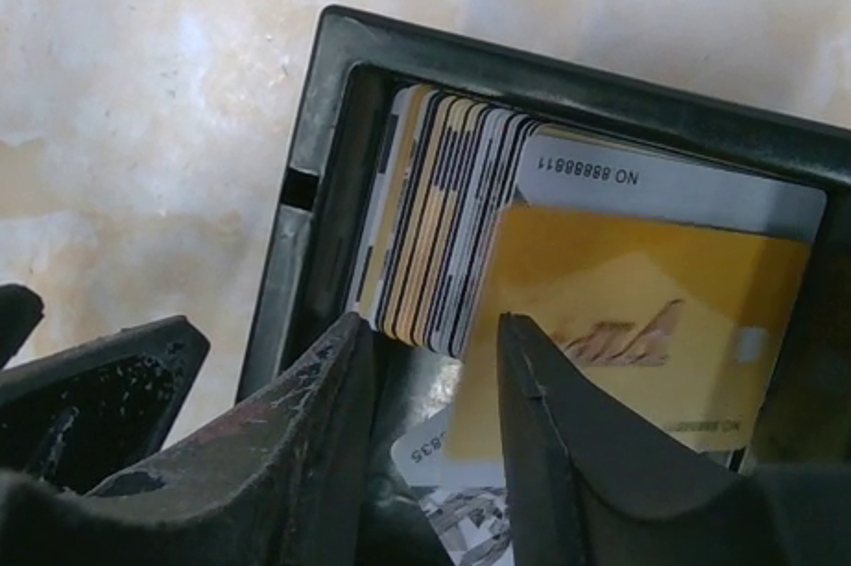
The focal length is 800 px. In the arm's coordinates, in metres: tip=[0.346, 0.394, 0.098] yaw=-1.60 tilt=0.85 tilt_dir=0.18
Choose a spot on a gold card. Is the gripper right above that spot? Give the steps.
Gold card: at (661, 297)
Going straight down, the gripper lands at: (449, 316)
Offset right in the image ≈ 0.042 m
Offset up in the image ≈ 0.003 m
Image right, in the arm's axes = (cos(yaw), sin(yaw)) = (cos(-1.60), sin(-1.60)) = (-0.029, -1.000)
Image up, in the arm's axes = (-sin(yaw), cos(yaw)) = (1.000, -0.029)
Move = offset right * image right + offset up * image up = 0.042 * (-0.029, -1.000) + 0.003 * (1.000, -0.029) = (0.002, -0.042) m
Target = tip + move = (0.346, 0.394) + (0.002, -0.042) = (0.348, 0.352) m
Length of the move = sqrt(0.002^2 + (-0.042)^2) = 0.042 m
Lined up (within 0.02 m)? 0.042 >= 0.02, so no
